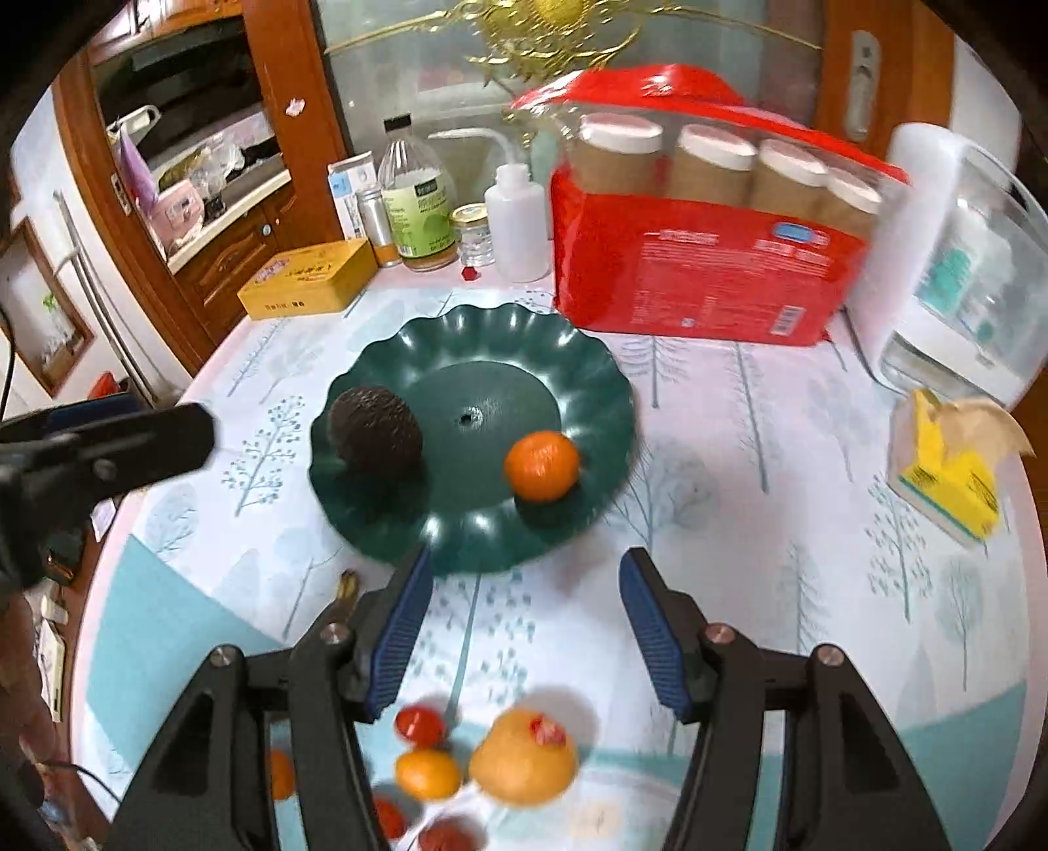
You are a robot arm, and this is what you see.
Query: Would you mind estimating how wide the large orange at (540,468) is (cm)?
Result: 4.4 cm
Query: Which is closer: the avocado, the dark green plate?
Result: The avocado
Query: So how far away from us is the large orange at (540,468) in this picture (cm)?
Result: 22.9 cm
